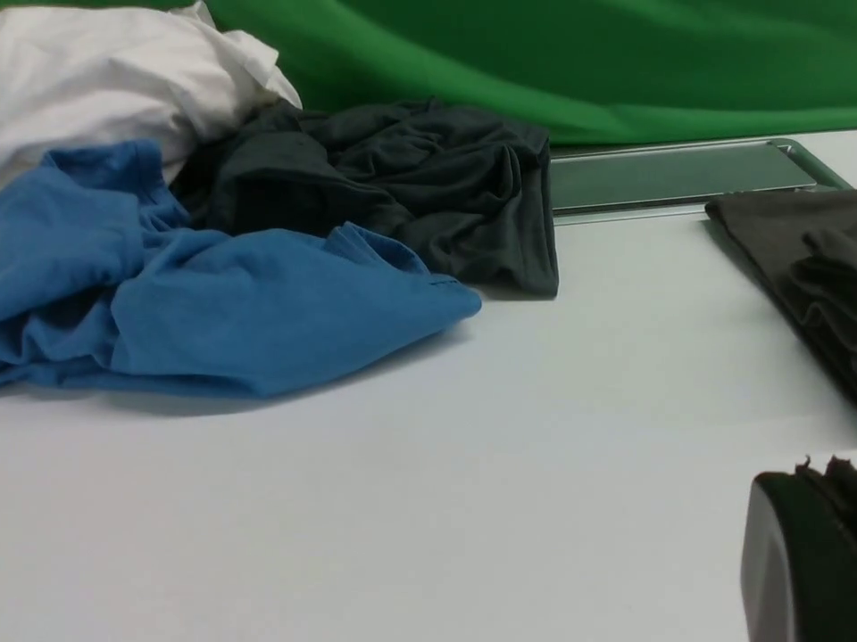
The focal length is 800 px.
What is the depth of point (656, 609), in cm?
28.2
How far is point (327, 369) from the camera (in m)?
0.39
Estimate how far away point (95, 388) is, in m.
0.40
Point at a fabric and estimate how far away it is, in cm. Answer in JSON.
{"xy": [426, 170], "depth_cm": 51.4}
